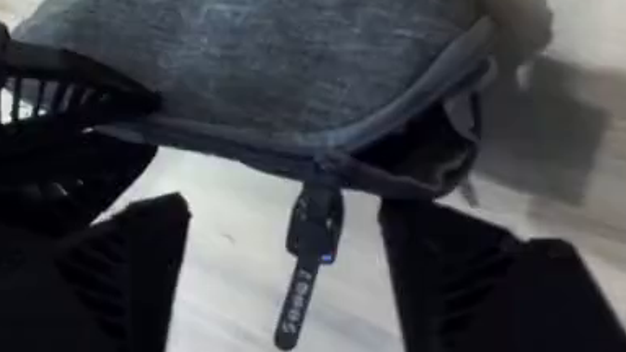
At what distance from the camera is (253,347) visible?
0.403 m

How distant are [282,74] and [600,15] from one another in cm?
10.4

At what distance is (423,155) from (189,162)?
0.621 ft

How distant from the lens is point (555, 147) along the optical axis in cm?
22.4

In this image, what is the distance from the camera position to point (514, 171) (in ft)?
0.779

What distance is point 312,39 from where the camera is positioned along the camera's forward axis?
0.196 metres

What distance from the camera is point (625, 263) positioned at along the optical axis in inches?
8.93

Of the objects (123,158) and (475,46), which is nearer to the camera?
(475,46)

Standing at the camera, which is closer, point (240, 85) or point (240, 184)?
point (240, 85)

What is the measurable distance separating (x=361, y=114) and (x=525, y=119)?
73mm

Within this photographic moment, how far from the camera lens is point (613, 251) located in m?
0.227

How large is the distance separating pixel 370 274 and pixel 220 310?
143 millimetres

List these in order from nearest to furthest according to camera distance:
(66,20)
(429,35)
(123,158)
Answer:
(429,35) → (123,158) → (66,20)

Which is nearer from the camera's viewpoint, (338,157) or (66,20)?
(338,157)

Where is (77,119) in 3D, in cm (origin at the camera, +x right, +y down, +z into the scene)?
(-8.5, -2.0, 21.1)

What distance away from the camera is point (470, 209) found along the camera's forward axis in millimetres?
257

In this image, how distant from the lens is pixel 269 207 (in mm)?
333

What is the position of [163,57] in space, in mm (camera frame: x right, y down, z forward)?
(-57, -45, 223)

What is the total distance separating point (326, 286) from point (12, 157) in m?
0.184

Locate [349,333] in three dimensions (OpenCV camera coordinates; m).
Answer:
(0.020, 0.088, 0.337)

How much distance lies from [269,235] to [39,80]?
173mm

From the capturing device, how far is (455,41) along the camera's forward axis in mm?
186

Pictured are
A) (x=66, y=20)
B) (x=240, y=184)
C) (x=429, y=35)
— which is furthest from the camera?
(x=240, y=184)
